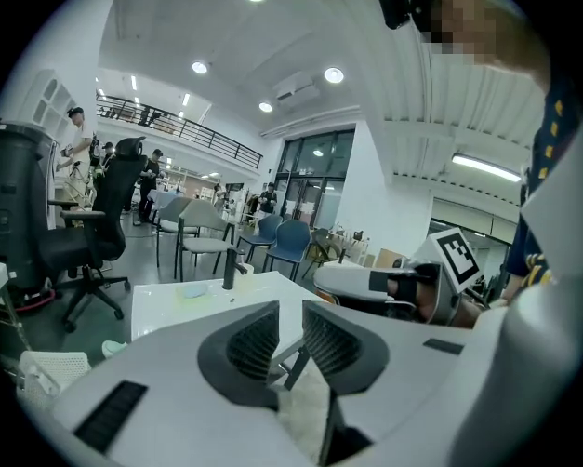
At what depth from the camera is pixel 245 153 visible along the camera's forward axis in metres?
5.81

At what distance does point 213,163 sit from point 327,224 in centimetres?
507.9

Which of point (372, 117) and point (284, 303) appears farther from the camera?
point (372, 117)

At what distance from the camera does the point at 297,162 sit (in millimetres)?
5463

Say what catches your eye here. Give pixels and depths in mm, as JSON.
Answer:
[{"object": "soap", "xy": [192, 290], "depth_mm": 426}]

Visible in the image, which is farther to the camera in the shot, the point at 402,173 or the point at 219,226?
the point at 402,173

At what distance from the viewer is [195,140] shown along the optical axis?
4224mm

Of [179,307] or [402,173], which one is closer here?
[179,307]

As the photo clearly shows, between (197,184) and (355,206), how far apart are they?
19.638 ft

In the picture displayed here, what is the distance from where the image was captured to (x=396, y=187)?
296.6cm

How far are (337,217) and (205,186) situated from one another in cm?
547.8

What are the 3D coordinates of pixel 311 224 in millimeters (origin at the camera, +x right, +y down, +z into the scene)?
(714, -310, 4847)

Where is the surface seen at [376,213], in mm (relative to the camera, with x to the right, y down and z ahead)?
(2184, -518, 3285)

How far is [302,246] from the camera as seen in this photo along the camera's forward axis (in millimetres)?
1702

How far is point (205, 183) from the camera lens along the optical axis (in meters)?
5.33

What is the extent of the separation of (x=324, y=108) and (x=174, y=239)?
5.87m

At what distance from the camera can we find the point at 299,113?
4.59 m

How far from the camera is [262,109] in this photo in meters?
4.26
